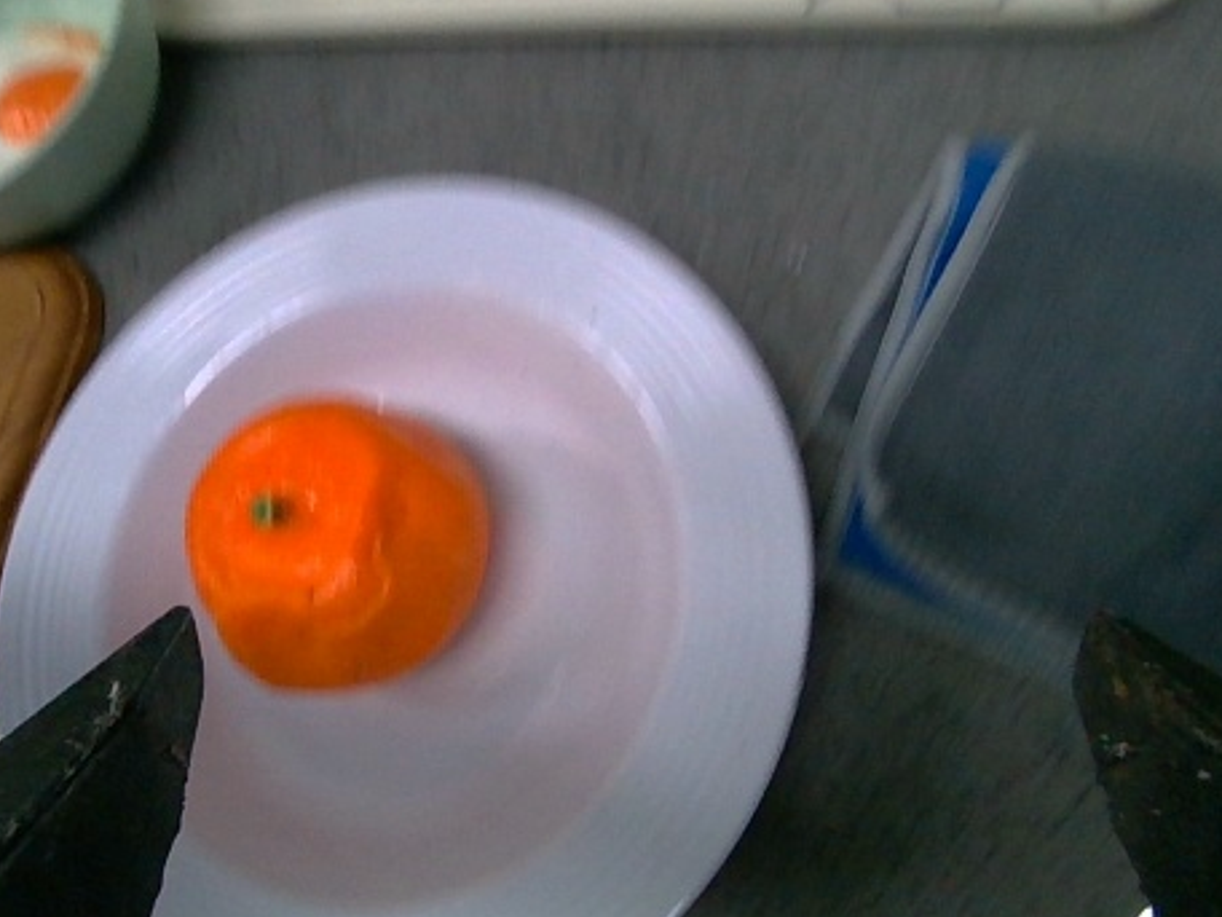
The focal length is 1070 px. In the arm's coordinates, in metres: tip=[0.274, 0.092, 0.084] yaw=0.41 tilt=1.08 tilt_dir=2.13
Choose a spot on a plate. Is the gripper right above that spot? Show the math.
Plate: pixel (454, 840)
Spot straight below the gripper: (740, 848)
Offset right in the image ≈ -0.068 m
Offset up in the image ≈ 0.006 m
Image right, in the arm's axes = (cos(yaw), sin(yaw)) = (cos(0.41), sin(0.41)) = (0.917, 0.399)
Image up, in the arm's axes = (-sin(yaw), cos(yaw)) = (-0.399, 0.917)
Move = offset right * image right + offset up * image up = -0.068 * (0.917, 0.399) + 0.006 * (-0.399, 0.917) = (-0.065, -0.022) m
Target = tip + move = (0.274, 0.092) + (-0.065, -0.022) = (0.209, 0.070) m
Length of the move = sqrt((-0.065)^2 + (-0.022)^2) = 0.069 m
Lined up (within 0.02 m)? 0.069 >= 0.02, so no
